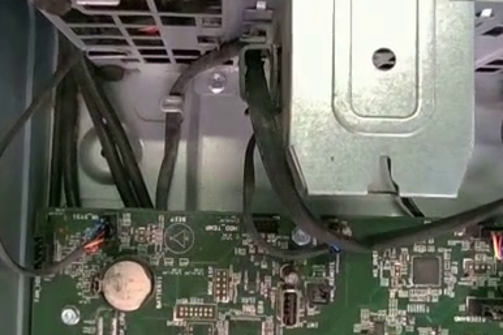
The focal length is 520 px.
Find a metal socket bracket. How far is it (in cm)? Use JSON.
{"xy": [378, 87], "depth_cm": 13.4}
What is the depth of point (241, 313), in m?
0.21
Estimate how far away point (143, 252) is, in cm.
21.4
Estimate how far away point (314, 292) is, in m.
0.21
